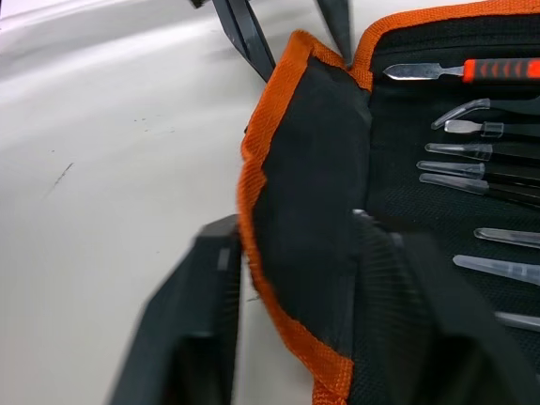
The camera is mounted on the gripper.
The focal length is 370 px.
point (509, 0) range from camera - 7 in
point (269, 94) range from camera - 5 in
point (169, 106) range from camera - 8 in
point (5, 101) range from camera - 9 in
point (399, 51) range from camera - 7 in
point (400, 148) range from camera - 6 in
